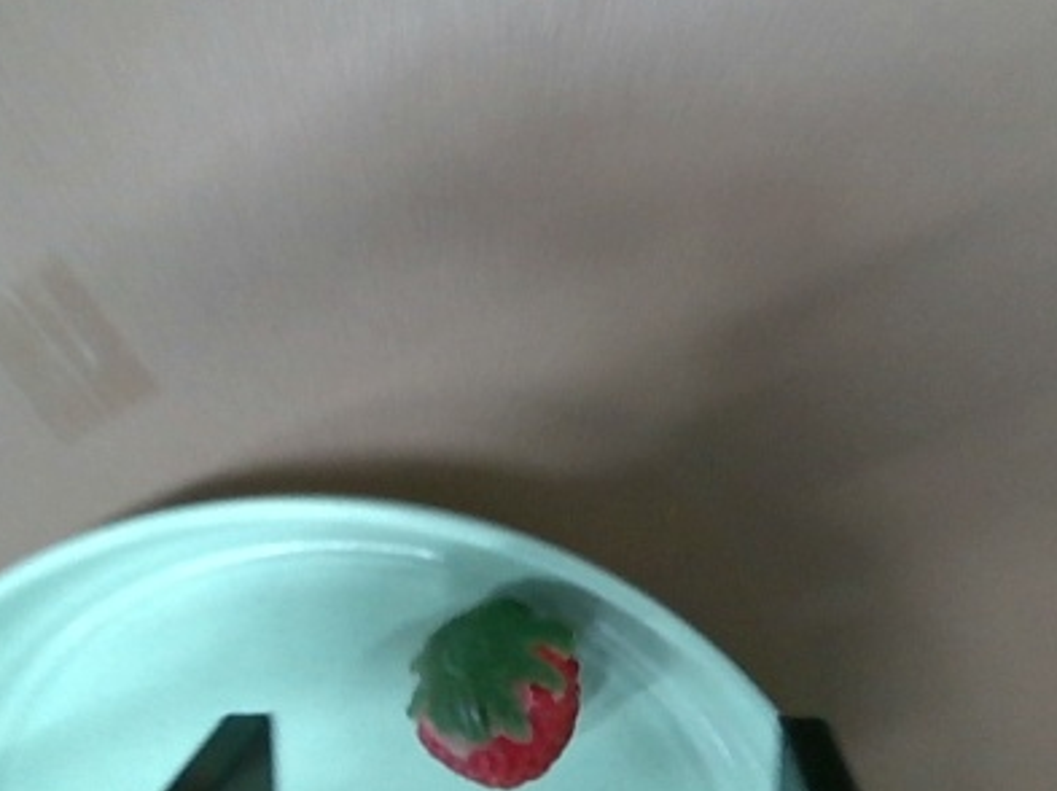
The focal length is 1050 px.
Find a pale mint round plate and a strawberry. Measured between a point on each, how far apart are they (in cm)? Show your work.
Pale mint round plate: pixel (30, 725), depth ≈ 19.9 cm
Strawberry: pixel (496, 671), depth ≈ 17.9 cm
Offset in the image plane ≈ 9.3 cm
Depth offset = 19.9 - 17.9 = 2.0 cm
Straight-line distance = √(offset in the image plane² + depth offset²) = √(9.3² + 2.0²) = 9.5 cm
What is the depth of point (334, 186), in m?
0.182
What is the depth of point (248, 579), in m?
0.193
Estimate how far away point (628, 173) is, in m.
0.181
